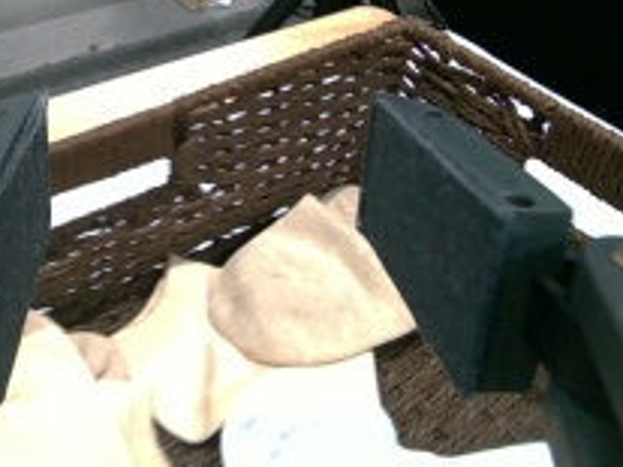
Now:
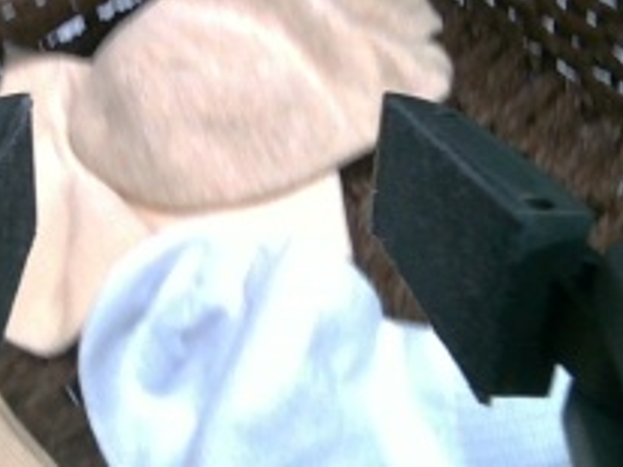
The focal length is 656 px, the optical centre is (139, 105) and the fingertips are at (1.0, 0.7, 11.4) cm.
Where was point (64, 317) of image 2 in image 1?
[206, 421]
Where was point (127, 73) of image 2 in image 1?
[247, 278]
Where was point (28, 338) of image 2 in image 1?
[181, 431]
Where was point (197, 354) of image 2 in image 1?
[285, 447]
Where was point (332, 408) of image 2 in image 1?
out of view
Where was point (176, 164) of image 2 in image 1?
[274, 335]
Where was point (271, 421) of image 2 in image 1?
out of view
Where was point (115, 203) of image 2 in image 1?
[237, 356]
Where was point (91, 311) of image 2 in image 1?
[225, 421]
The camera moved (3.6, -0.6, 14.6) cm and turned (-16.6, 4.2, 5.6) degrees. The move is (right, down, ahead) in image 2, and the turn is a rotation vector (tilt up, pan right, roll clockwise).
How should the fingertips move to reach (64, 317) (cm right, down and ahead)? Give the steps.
In image 1: (206, 421)
Lens distortion: small
Without the rotation = (206, 421) rotated by (16.6, -4.2, -5.6) degrees = (173, 205)
Disparity in y = 205 - 317 = -112 px
Pixels from centre = 205 - 105 = 100 px
Depth = (focal length × move down - pixels from centre × move ahead) / disparity = (656 × (-0.6) - 100 × 14.6) / (-112) = (-393.6 - 1460) / (-112) = -1853.6 / (-112) = 16.6 cm
Right of the camera = (x - centre x) × depth / focal length = (64 - 139) × 16.6 / 656 = -1.9 cm
Down from the camera = (y - centre y) × depth / focal length = (317 - 105) × 16.6 / 656 = 5.4 cm
From the fingertips = (right, down, depth) - fingertips = (-1.9, 5.4, 16.6) - (1.0, 0.7, 11.4) = (-2.9, 4.7, 5.2) cm
Between the fingers? no
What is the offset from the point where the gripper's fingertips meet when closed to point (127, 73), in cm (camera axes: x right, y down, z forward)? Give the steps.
In image 1: (247, 278)
Lens distortion: small
Without the rotation = (247, 278) rotated by (16.6, -4.2, -5.6) degrees = (202, 75)
Disparity in x = 202 - 127 = 75 px
Pixels from centre = 202 - 139 = 63 px
Depth = (focal length × move right - pixels from centre × move ahead) / disparity = (656 × 3.6 - 63 × 14.6) / 75 = (2361.6 - 919.8) / 75 = 1441.8 / 75 = 19.2 cm
Right of the camera = (x - centre x) × depth / focal length = (127 - 139) × 19.2 / 656 = -0.4 cm
Down from the camera = (y - centre y) × depth / focal length = (73 - 105) × 19.2 / 656 = -0.9 cm
From the fingertips = (right, down, depth) - fingertips = (-0.4, -0.9, 19.2) - (1.0, 0.7, 11.4) = (-1.4, -1.6, 7.8) cm
Between the fingers? no
